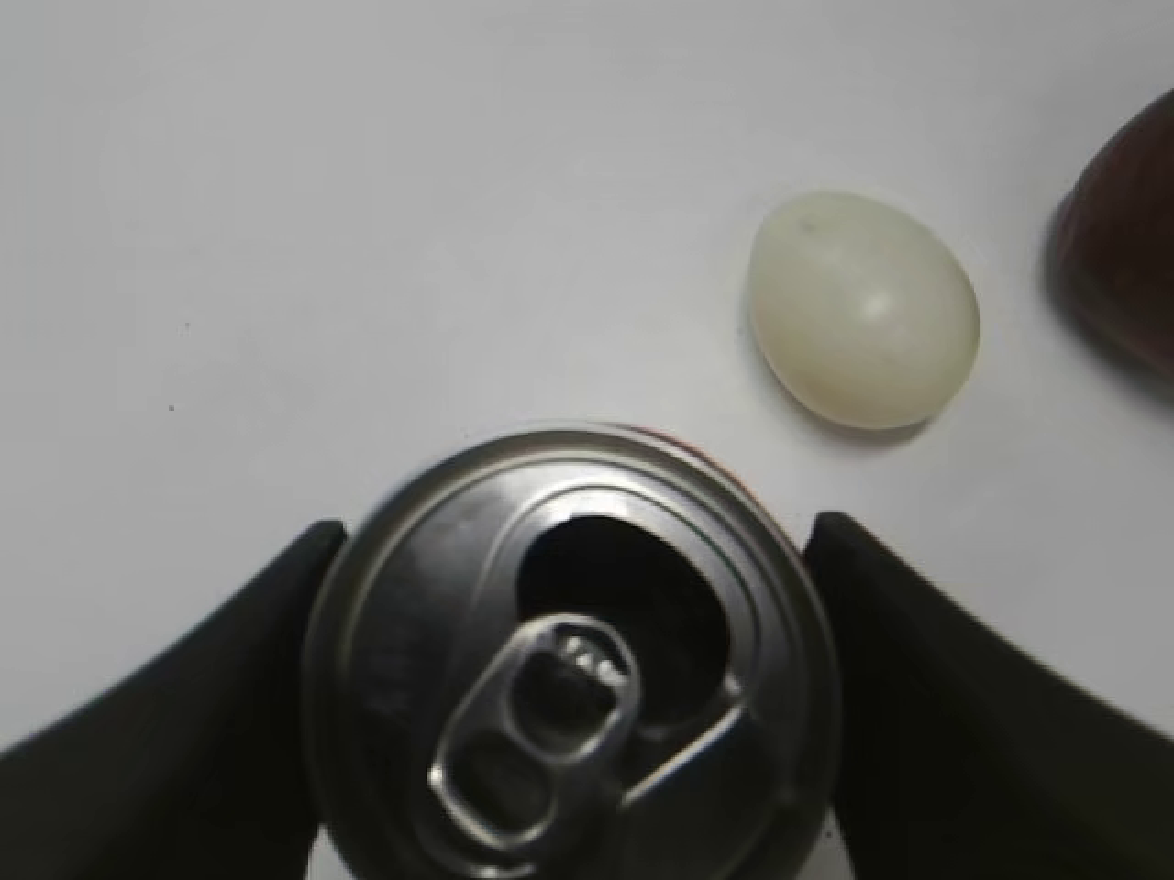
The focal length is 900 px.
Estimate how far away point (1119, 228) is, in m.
0.18
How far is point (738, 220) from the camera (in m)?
0.22
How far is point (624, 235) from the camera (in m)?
0.22
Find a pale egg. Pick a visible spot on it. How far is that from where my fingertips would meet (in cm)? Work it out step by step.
Where the fingertips would meet: at (582, 595), depth ≈ 12.1 cm
Pale egg: at (861, 308), depth ≈ 17.2 cm
Ahead = object depth − fingertip depth = 17.2 − 12.1 = 5.1 cm
Right of the fingertips ≈ 5.3 cm
Down from the fingertips ≈ -4.4 cm
Total distance = √(ahead² + right² + down²) = √(5.1² + 5.3² + (-4.4)²) = 8.6 cm
